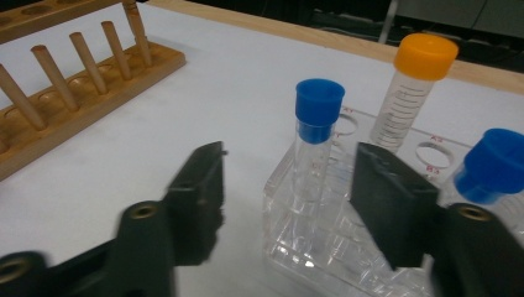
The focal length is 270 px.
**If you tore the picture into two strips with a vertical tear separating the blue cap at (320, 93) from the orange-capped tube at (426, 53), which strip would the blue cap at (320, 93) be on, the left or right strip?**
Left.

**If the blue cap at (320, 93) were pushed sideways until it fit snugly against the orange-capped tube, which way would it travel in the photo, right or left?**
Right.

